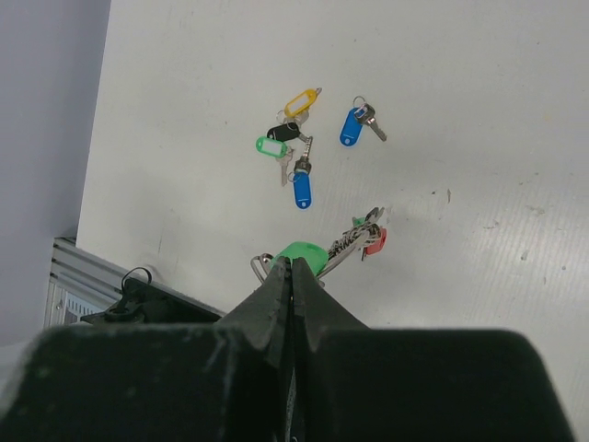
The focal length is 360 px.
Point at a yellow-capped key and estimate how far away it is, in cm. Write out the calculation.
Position in the image: (301, 103)
Edges: (285, 114), (321, 88)
Apparent size = sqrt((321 - 285)**2 + (114 - 88)**2) = 44 px
True size ~ 5.7 cm
Depth = focal length * true size / apparent size = 360 * 5.7 / 44 = 46.6 cm
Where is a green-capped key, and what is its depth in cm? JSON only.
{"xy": [272, 147], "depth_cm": 48.7}
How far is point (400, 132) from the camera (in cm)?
42.0
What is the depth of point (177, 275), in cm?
56.9
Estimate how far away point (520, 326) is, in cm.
37.3
